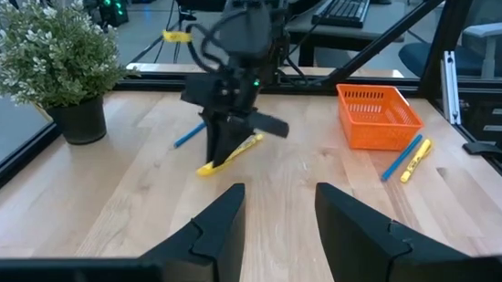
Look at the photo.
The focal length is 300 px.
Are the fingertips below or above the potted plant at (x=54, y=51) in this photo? Below.
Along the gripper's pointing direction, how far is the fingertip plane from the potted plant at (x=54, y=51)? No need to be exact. About 29 centimeters.
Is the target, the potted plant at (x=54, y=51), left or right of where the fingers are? Left.
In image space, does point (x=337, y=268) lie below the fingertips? Yes.
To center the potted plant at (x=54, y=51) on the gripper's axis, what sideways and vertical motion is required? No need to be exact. 27 centimeters to the left, 4 centimeters up.
